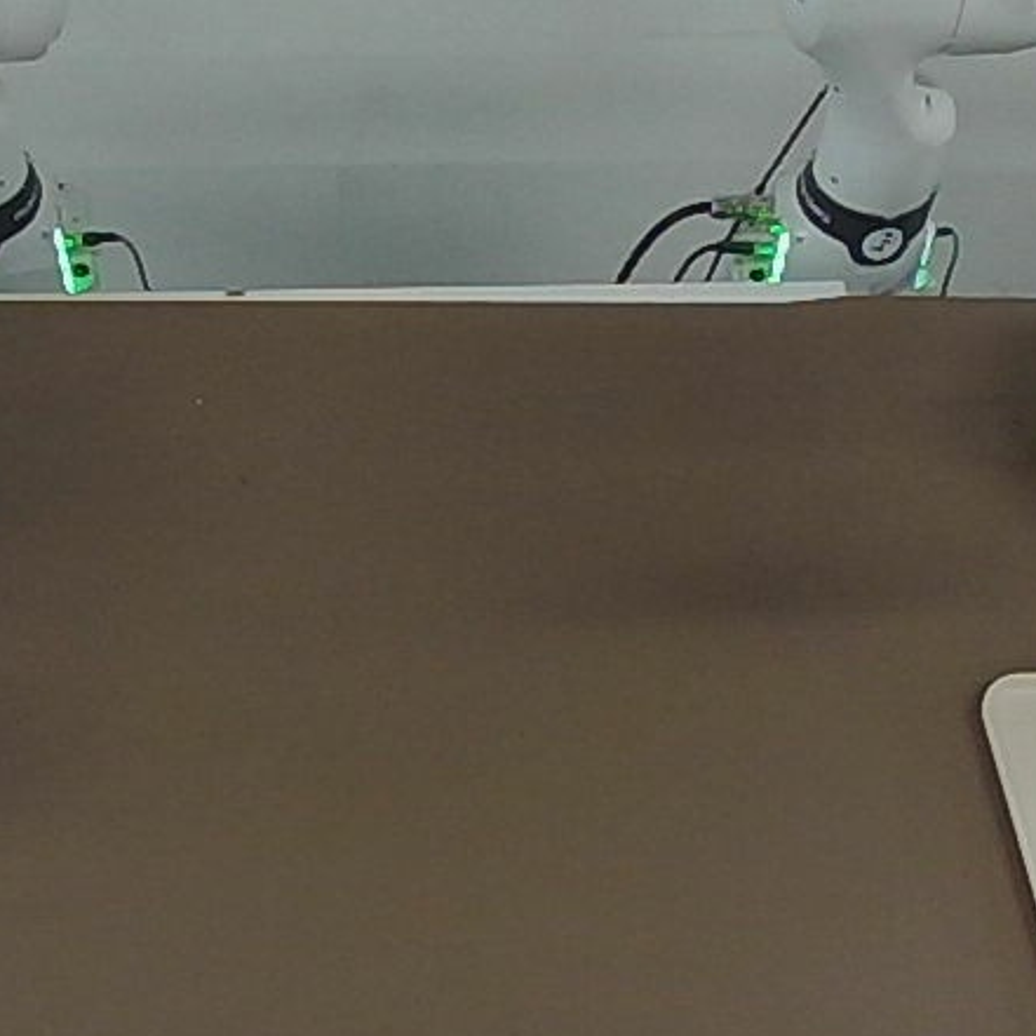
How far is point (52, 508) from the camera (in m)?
1.11
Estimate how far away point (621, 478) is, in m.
1.14
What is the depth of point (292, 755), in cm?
99.1
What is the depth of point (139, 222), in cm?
195.8
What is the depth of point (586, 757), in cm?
99.1
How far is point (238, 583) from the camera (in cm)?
107.4
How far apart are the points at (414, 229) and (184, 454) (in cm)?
94.0
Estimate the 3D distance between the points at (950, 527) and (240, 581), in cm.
54.3
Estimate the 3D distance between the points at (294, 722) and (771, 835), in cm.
33.3
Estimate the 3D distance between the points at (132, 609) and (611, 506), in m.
0.37
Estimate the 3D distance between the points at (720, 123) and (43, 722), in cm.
127.7
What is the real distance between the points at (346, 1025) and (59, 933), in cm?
19.3
